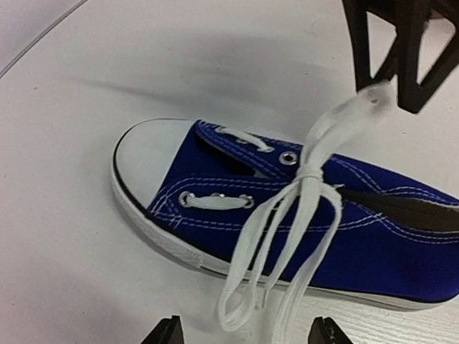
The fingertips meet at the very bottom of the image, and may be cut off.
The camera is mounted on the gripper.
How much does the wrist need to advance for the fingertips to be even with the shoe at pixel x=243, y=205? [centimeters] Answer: 8.3 centimeters
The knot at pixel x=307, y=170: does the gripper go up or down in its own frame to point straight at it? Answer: up
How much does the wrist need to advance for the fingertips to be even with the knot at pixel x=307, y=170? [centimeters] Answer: 7.6 centimeters
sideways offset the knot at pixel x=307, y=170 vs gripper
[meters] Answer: 0.028 meters right
